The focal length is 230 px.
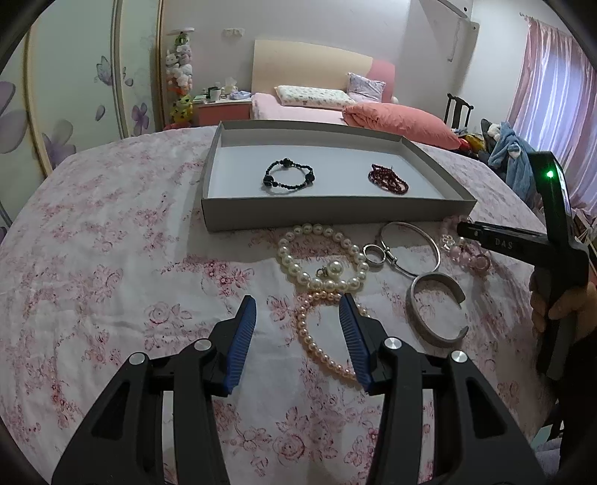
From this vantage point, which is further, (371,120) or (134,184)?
(371,120)

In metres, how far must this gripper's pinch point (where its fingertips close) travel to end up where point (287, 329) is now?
0.024

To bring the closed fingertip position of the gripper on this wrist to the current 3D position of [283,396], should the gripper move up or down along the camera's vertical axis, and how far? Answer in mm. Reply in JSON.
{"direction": "down", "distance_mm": 52}

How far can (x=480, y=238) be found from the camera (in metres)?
0.176

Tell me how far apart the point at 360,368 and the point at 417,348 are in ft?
0.301

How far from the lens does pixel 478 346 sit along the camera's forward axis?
135 millimetres

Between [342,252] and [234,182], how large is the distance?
14.0cm

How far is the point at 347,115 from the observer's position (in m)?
1.430

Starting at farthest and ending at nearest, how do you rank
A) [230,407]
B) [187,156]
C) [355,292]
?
[187,156] > [355,292] > [230,407]

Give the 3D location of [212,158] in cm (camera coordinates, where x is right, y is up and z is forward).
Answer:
(-9.4, 9.3, 23.1)

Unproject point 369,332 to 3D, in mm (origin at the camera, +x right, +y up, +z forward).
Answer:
(29, -36, 84)

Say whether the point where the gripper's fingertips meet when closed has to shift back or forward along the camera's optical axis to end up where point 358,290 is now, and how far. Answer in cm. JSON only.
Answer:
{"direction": "forward", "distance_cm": 3.7}

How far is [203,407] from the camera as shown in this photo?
47mm

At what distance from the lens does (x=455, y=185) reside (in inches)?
10.79

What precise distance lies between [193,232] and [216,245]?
0.090 feet

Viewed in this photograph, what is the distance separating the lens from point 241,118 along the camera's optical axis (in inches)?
67.52

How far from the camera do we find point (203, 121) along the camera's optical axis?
165.3cm

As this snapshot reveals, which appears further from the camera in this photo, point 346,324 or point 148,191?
point 148,191

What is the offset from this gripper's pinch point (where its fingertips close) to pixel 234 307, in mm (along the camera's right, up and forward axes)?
(-42, -9, 14)

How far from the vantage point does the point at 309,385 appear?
11.5 cm

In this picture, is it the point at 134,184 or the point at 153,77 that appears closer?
the point at 134,184

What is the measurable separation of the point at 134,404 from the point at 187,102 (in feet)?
7.157

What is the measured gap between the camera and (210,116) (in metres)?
1.636

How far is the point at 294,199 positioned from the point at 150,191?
0.566ft

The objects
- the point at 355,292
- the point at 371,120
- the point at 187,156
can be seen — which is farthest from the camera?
the point at 371,120

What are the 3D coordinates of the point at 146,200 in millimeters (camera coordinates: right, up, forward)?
(-165, 46, 209)

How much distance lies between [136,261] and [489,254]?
38.4 centimetres
